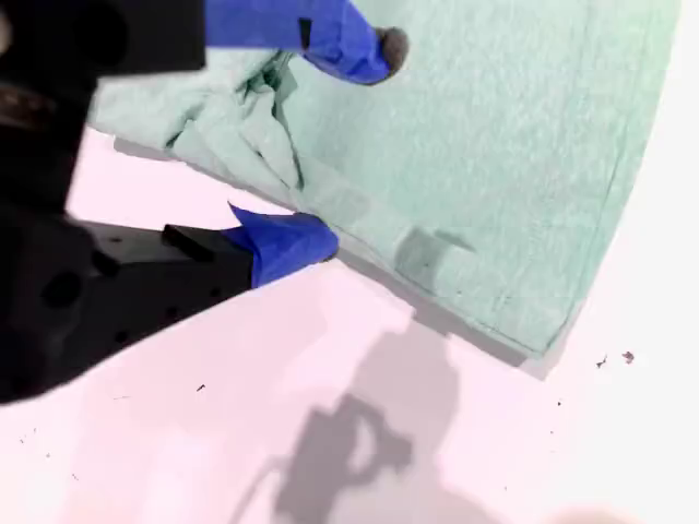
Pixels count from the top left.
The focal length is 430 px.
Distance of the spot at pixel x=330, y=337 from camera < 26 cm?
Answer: Yep.
